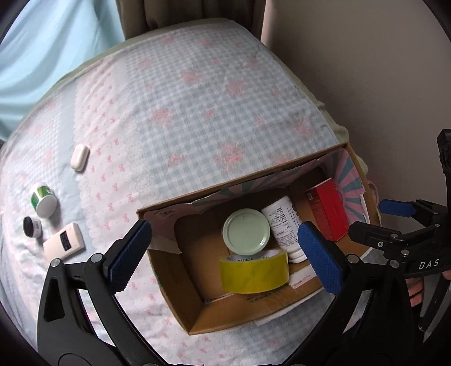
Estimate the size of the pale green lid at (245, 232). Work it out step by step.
Actual span ≈ 7.0 cm
Edge pixels: (224, 243), (268, 221)
Span in the image = √((268 - 224)² + (243 - 221)²) = 49 px
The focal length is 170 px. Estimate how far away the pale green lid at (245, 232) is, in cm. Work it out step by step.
Distance = focal length · actual span / span in the image = 170 · 7.0 / 49 = 24.3 cm
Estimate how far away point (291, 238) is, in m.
0.231
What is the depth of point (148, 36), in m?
0.402
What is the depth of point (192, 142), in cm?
31.1
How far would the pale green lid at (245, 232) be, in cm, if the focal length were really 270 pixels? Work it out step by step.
Distance = focal length · actual span / span in the image = 270 · 7.0 / 49 = 38.6 cm
